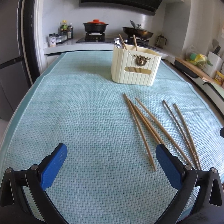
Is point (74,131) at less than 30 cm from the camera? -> Yes
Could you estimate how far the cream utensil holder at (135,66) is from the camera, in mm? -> About 325 mm
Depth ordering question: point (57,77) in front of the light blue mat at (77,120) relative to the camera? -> No
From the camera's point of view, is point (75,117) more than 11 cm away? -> Yes
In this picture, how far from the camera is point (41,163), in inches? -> About 2.7 in
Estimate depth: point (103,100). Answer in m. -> About 0.297 m
